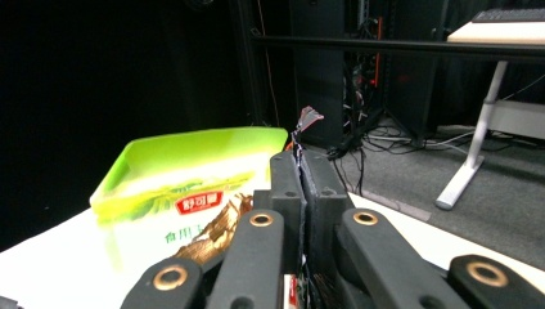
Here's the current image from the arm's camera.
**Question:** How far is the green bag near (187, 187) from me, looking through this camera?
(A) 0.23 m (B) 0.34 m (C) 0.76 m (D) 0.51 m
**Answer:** A

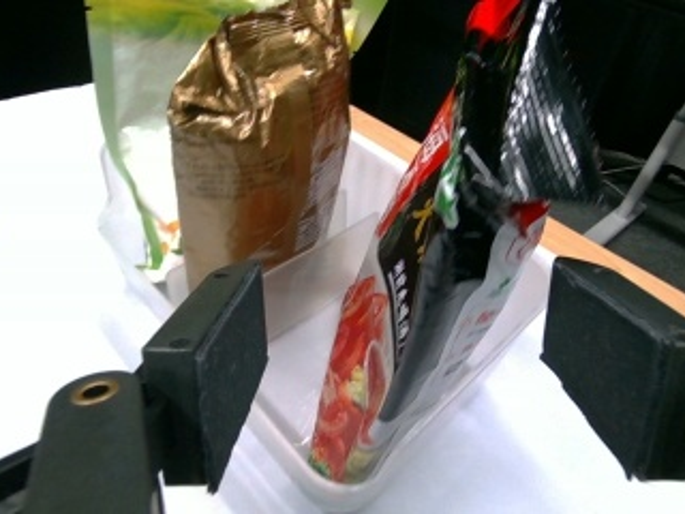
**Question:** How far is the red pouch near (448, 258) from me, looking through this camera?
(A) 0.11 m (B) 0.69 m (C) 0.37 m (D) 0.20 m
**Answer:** A

